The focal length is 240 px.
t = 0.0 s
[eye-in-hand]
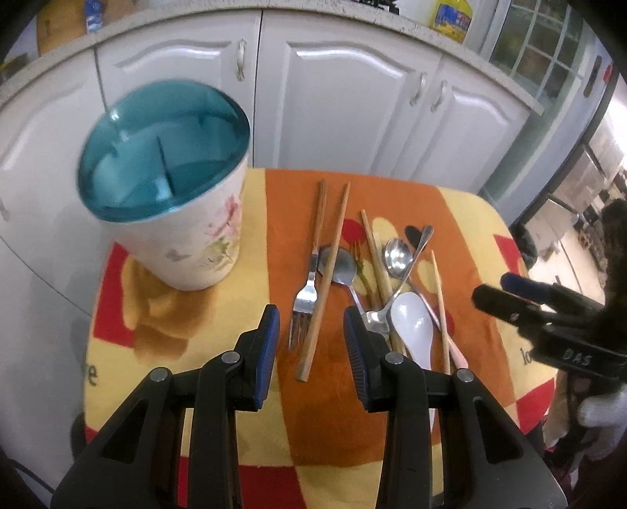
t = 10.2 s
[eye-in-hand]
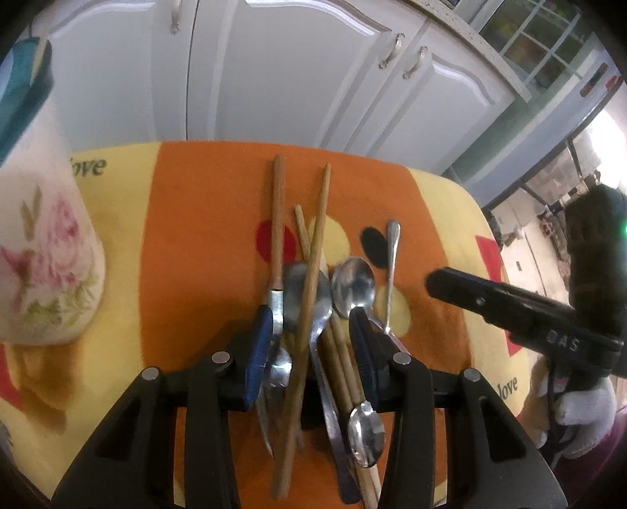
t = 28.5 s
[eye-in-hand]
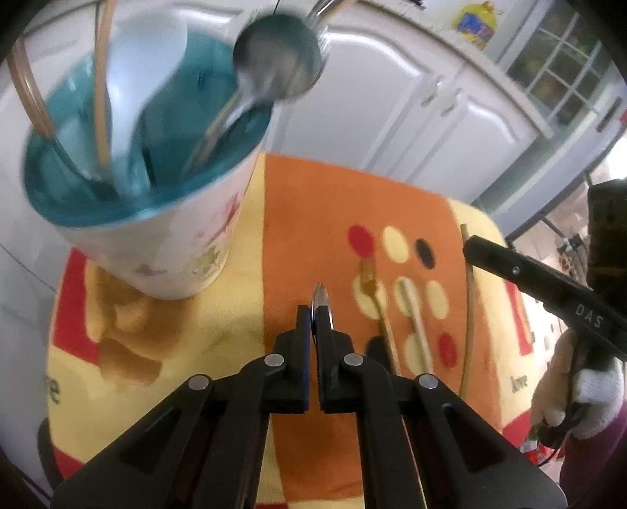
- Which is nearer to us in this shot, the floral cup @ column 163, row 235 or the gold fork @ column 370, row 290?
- The floral cup
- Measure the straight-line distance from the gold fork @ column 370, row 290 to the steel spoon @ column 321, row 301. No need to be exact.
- 86 millimetres
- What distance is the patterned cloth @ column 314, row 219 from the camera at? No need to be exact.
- 222 millimetres
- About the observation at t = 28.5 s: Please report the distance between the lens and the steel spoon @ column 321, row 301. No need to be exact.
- 129 millimetres
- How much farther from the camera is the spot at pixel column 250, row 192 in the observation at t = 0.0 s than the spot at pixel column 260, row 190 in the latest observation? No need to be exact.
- 46 millimetres
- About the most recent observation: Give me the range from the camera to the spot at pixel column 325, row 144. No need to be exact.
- 619 millimetres
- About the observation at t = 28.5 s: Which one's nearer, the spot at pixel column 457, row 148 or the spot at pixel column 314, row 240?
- The spot at pixel column 314, row 240
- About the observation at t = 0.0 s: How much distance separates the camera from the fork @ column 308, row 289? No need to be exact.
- 211 millimetres
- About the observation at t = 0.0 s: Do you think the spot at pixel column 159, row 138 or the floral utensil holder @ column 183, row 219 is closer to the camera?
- The floral utensil holder @ column 183, row 219
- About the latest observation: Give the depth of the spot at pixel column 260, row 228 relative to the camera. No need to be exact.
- 201 millimetres
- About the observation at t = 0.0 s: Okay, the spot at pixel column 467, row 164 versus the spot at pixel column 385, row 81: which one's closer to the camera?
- The spot at pixel column 385, row 81
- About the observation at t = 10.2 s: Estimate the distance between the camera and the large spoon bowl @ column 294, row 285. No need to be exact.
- 143 millimetres
